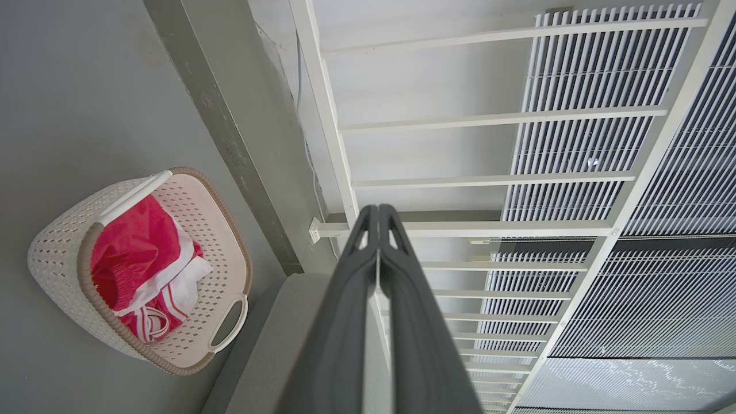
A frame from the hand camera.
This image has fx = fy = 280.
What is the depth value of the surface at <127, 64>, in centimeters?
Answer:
47.0 cm
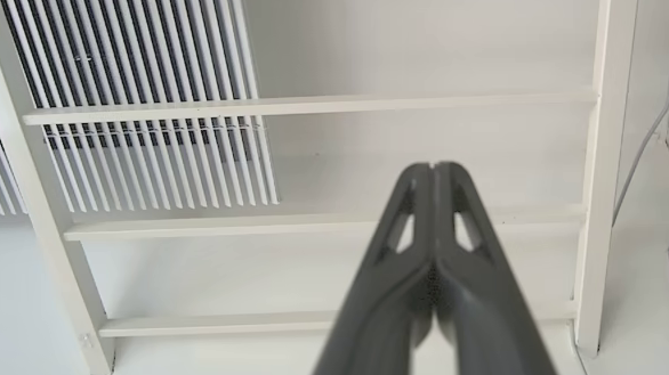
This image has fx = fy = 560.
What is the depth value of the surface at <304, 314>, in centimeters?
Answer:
100.7 cm
